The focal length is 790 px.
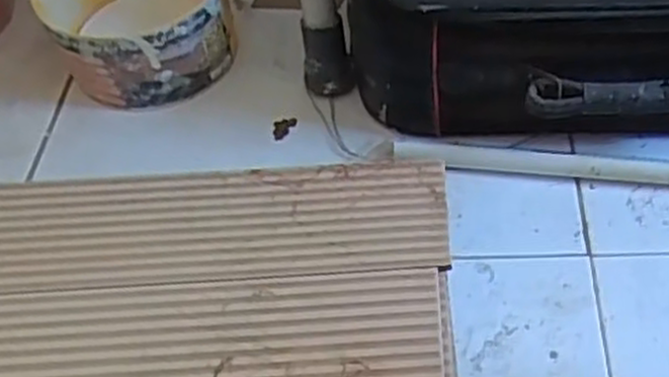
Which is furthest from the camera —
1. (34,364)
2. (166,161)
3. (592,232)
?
(166,161)

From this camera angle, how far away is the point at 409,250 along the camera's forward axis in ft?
1.89

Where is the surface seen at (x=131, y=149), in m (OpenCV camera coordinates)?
(-0.187, -0.038, 0.792)

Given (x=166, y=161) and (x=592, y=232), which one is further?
(x=166, y=161)

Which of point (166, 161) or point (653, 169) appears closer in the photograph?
point (653, 169)

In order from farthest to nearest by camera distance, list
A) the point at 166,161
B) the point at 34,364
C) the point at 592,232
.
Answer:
the point at 166,161 > the point at 592,232 > the point at 34,364

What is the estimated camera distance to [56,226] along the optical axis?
62.8 cm

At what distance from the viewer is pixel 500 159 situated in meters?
0.71

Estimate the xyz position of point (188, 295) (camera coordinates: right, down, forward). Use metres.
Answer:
(-0.097, 0.073, 0.577)

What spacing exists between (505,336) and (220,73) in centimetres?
40.2

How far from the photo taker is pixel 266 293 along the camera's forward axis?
22.41 inches

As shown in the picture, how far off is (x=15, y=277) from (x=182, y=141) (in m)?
0.22

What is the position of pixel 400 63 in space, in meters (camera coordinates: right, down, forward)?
(0.058, -0.109, 0.686)

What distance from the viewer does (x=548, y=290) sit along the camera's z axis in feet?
2.09

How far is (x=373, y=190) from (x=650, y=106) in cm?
25.1

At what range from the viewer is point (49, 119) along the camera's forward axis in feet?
2.69

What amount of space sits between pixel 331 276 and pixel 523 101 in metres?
0.24

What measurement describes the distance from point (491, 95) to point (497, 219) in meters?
0.11

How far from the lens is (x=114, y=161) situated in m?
0.79

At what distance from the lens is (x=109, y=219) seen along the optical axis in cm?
62.4

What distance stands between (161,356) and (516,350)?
258 mm

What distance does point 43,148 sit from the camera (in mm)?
808

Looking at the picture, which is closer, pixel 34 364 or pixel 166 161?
pixel 34 364
